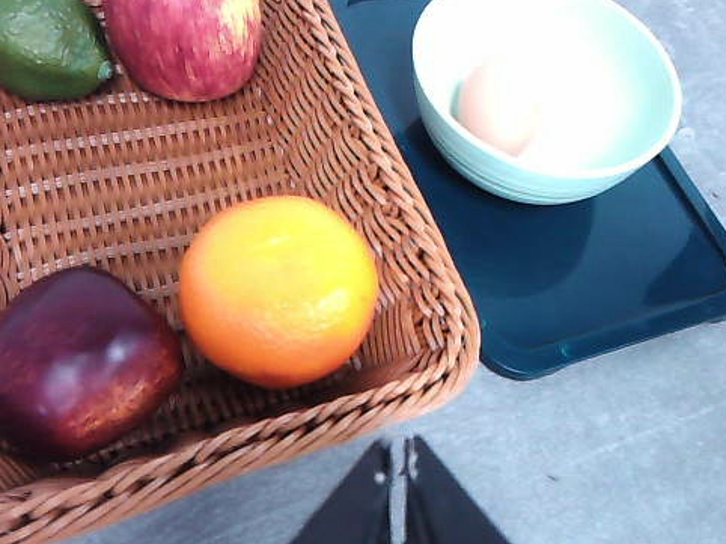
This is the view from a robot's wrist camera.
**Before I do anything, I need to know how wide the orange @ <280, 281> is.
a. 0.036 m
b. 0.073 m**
b.

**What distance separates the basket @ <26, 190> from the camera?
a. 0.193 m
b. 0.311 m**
b.

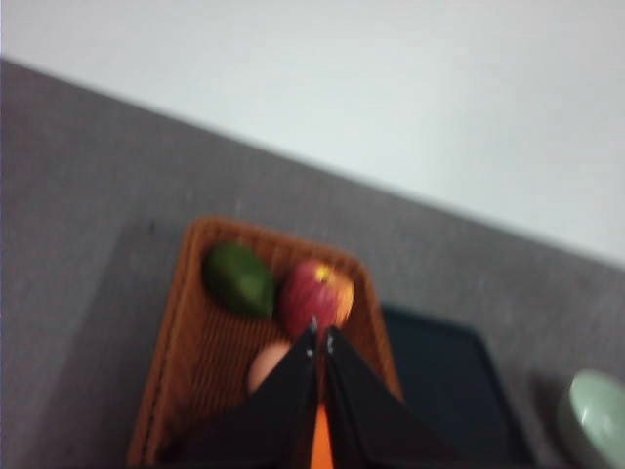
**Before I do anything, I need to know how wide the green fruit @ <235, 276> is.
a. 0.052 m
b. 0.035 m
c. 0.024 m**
a.

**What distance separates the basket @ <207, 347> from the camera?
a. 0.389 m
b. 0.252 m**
a.

